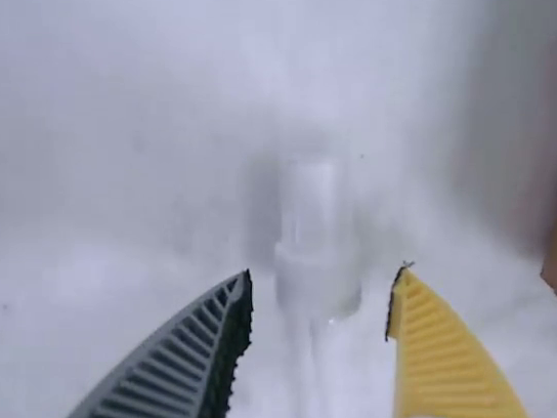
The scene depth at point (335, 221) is 125 millimeters.
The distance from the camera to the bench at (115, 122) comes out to 122 millimeters.
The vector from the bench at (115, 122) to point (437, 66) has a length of 83 millimeters.
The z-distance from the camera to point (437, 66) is 115 millimeters.
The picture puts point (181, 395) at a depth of 88 millimeters.
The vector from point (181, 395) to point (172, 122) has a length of 68 millimeters.
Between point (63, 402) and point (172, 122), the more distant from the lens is point (63, 402).
